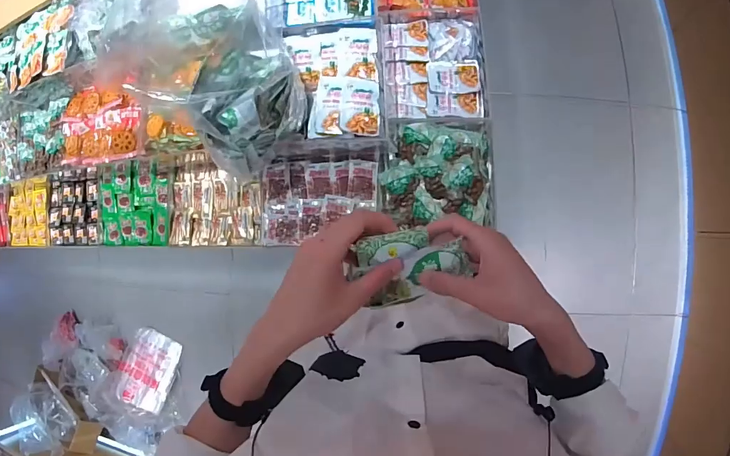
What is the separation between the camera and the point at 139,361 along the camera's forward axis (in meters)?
1.725

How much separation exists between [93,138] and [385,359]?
0.886 m

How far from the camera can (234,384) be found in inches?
14.70

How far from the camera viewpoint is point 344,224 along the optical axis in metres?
0.377

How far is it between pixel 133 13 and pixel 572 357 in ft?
3.104

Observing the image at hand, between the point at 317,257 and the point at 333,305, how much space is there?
0.043 meters

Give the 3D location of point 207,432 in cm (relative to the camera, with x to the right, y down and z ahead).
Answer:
(-15.3, 20.3, 37.9)

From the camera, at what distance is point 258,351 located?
373 mm

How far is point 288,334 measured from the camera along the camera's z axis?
14.63 inches

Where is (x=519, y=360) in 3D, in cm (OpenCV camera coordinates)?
(17.3, 14.2, 44.3)

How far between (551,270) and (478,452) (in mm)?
1293

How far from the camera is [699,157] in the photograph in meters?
1.235

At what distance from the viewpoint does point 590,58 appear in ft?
4.635

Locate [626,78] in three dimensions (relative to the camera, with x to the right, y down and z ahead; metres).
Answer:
(1.007, -0.576, 1.379)

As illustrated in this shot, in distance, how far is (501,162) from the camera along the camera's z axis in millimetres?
1560

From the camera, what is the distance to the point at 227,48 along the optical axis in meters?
0.707
